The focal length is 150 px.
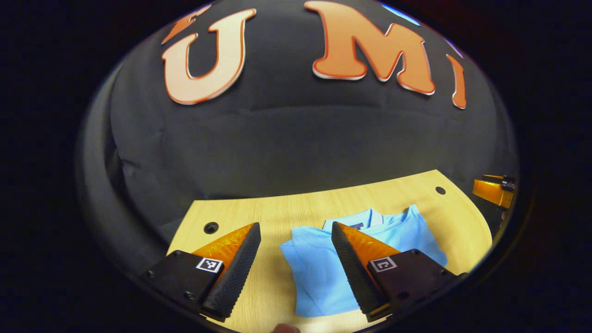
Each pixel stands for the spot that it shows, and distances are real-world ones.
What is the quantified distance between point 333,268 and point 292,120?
40.0 cm

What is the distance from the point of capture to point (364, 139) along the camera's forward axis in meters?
0.369

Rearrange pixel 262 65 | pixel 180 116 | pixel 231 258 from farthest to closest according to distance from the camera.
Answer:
pixel 180 116 > pixel 262 65 > pixel 231 258

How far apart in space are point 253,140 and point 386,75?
40.5cm

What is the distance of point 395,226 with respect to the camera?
0.312 metres

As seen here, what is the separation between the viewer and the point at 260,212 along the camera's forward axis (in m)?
0.439

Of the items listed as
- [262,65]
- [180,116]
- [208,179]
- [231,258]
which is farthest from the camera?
[208,179]

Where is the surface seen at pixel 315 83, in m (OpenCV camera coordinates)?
(0.047, -0.224, 0.284)

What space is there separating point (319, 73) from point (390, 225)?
47.1 cm

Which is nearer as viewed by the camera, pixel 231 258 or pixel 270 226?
pixel 231 258

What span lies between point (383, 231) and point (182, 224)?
0.639 meters

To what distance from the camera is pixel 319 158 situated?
0.413 metres

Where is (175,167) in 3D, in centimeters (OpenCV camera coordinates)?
(-43.5, -1.0, 40.6)

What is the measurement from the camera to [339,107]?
1.049 feet

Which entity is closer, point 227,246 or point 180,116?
point 227,246

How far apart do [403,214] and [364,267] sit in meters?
0.411

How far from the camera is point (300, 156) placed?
1.338 ft

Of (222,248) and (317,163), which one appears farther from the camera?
(317,163)

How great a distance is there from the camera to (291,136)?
37.1 cm

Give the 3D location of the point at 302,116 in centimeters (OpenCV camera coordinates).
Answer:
(1.7, -14.7, 33.7)

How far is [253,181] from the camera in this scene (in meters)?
0.458

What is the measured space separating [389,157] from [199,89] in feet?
2.026

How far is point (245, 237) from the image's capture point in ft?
0.358
